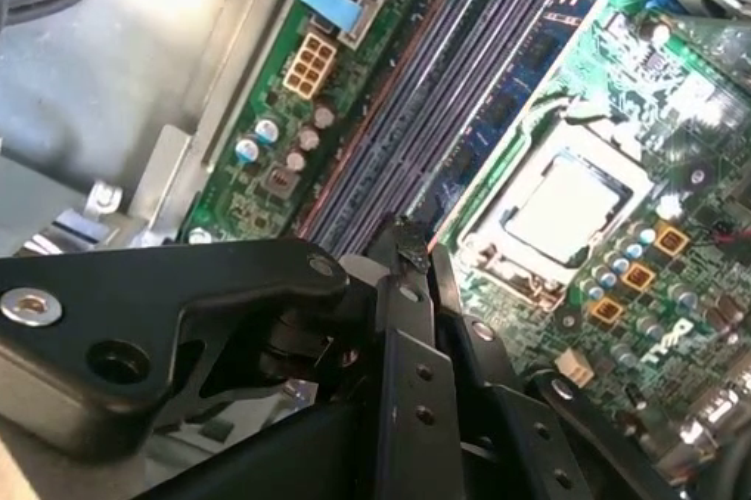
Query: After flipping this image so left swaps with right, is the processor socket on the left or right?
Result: left
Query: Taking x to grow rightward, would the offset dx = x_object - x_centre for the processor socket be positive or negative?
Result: positive
